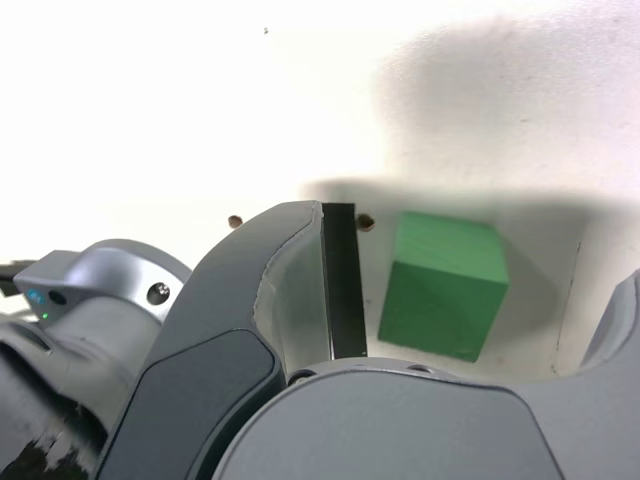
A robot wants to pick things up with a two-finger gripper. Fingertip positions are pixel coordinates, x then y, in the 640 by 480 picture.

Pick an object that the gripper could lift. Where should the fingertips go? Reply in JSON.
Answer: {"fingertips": [[364, 254], [510, 284]]}

